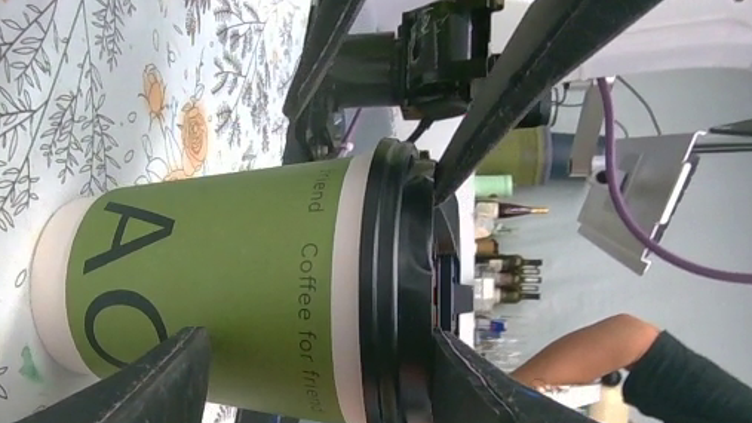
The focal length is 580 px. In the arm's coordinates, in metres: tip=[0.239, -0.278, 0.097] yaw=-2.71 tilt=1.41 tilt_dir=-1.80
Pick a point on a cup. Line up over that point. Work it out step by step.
Cup: pixel (300, 260)
Where the gripper would land: (252, 340)
Error right in the image ≈ -0.006 m (as if seen from straight overhead; perspective puts the point's pixel right of the landing spot)
Error up in the image ≈ 0.021 m
Image right, in the arm's axes = (cos(yaw), sin(yaw)) = (cos(-2.71), sin(-2.71)) = (-0.908, -0.418)
Image up, in the arm's axes = (-sin(yaw), cos(yaw)) = (0.418, -0.908)
Move = error right × image right + error up × image up = -0.006 × (-0.908, -0.418) + 0.021 × (0.418, -0.908) = (0.014, -0.017) m
Target = tip + move = (0.239, -0.278) + (0.014, -0.017) = (0.253, -0.295) m
Length of the move = √(0.014² + (-0.017)²) = 0.022 m
Lined up to begin with (within 0.02 m)? 0.022 ≥ 0.02, so no
